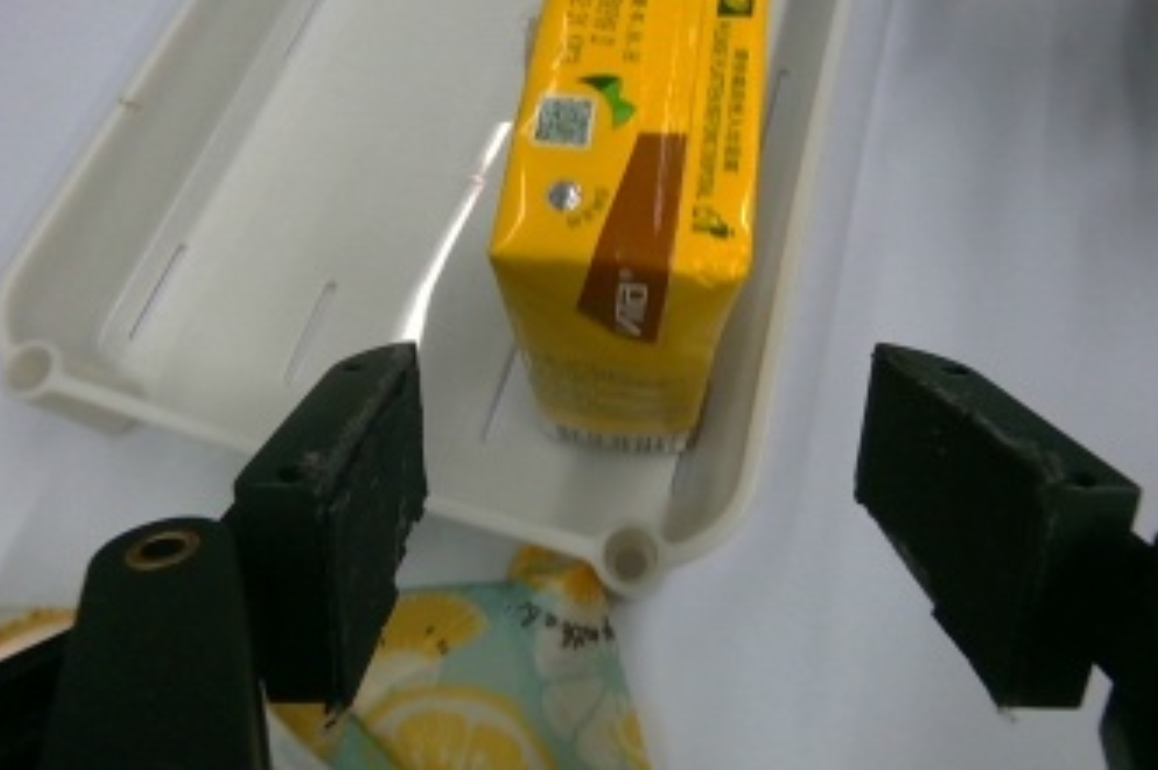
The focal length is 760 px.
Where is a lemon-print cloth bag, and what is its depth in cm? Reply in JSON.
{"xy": [491, 691], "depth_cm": 16.5}
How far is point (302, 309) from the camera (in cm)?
23.7
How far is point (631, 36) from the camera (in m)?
0.133
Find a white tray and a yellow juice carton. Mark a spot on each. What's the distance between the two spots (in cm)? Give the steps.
White tray: at (253, 243), depth ≈ 24.8 cm
Yellow juice carton: at (620, 239), depth ≈ 11.9 cm
Offset in the image plane ≈ 11.4 cm
Depth offset = 24.8 - 11.9 = 12.9 cm
Total distance = √(offset in the image plane² + depth offset²) = √(11.4² + 12.9²) = 17.2 cm
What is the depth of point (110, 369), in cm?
23.2
